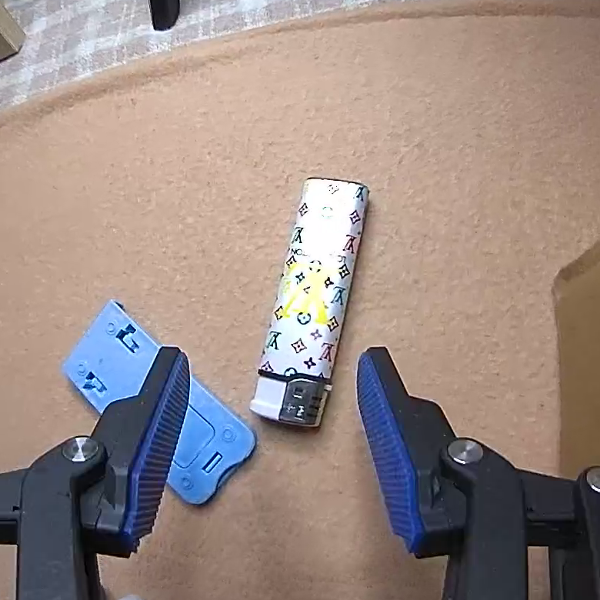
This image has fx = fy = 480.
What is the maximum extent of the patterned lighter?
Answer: About 3 in.
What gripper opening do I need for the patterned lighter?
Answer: Probably around 1 in.
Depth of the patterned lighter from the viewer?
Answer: Estimated at 6 in.
